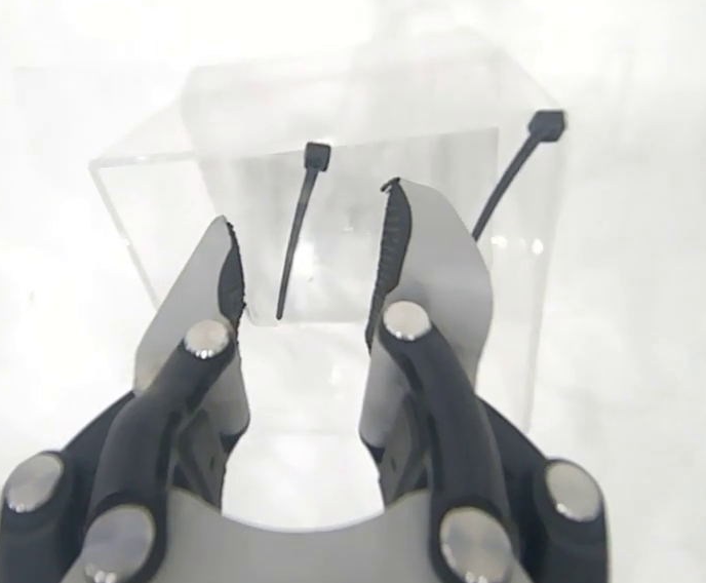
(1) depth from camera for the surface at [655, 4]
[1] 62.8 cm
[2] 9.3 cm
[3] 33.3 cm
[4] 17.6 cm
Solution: [2] 9.3 cm
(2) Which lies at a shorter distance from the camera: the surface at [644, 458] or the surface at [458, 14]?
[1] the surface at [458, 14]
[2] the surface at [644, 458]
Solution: [1] the surface at [458, 14]
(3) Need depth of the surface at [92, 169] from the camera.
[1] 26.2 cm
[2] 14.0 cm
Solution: [2] 14.0 cm
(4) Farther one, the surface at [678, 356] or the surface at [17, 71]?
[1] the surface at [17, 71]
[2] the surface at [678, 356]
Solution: [2] the surface at [678, 356]
